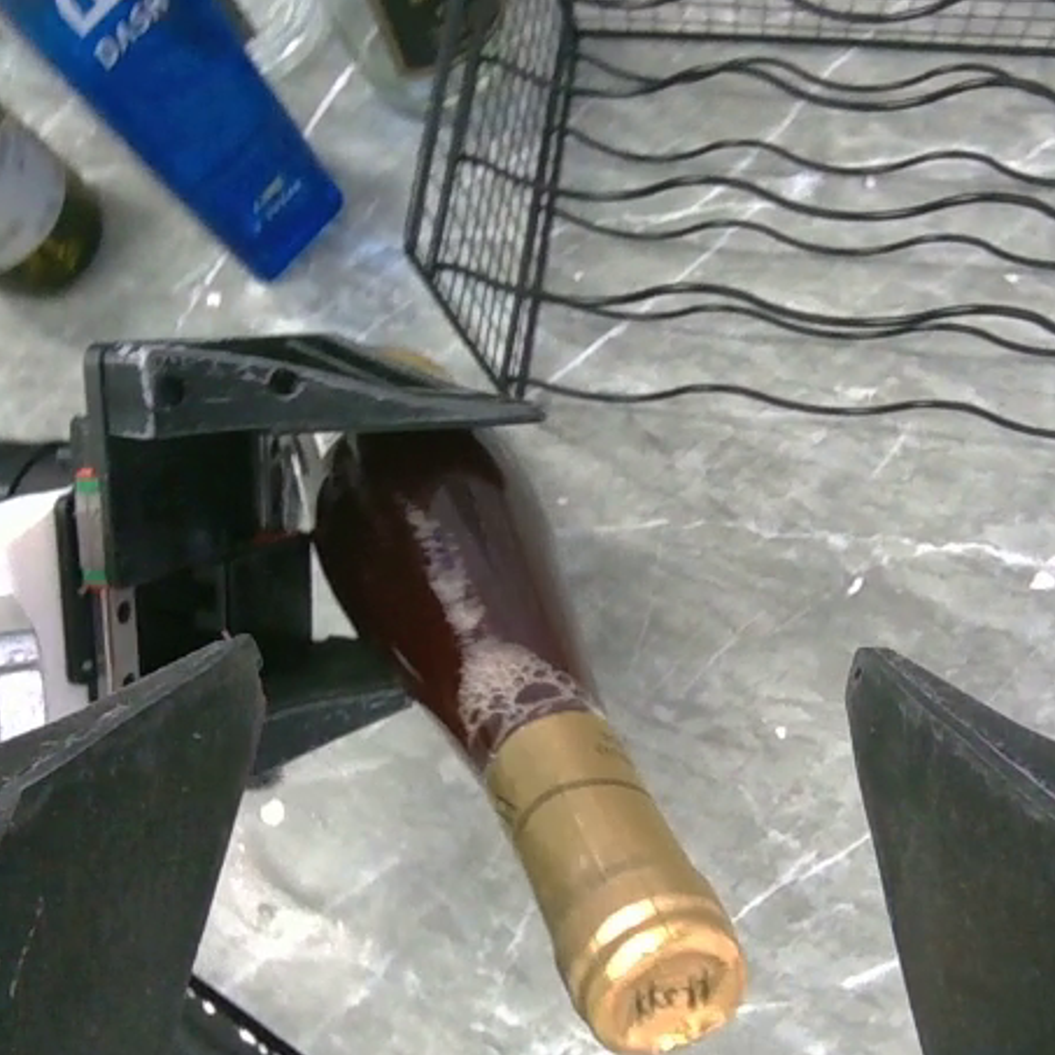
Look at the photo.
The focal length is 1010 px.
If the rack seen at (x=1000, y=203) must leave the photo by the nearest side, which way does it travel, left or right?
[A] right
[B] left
A
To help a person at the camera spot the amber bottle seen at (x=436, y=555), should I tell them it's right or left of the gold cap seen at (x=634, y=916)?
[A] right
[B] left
B
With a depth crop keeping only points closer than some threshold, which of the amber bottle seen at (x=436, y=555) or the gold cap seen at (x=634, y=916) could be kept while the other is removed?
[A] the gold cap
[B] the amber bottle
A
